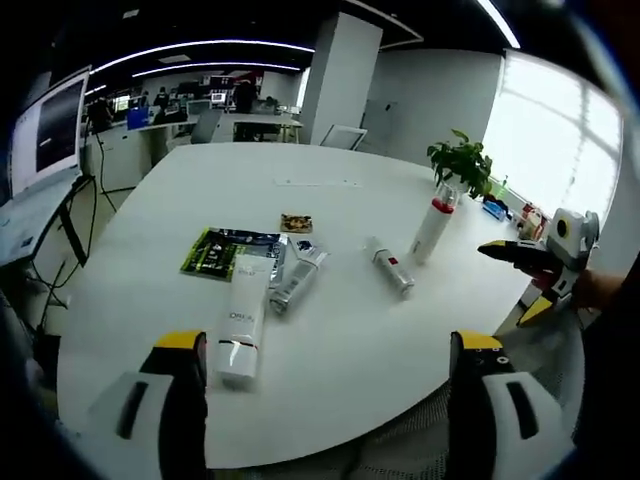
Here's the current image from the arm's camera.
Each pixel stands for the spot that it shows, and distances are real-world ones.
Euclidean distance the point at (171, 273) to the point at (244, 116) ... 2.99 meters
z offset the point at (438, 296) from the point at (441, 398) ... 0.15 meters
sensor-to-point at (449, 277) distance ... 0.38 meters
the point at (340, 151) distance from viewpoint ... 1.15 meters
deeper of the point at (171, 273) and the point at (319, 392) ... The point at (171, 273)
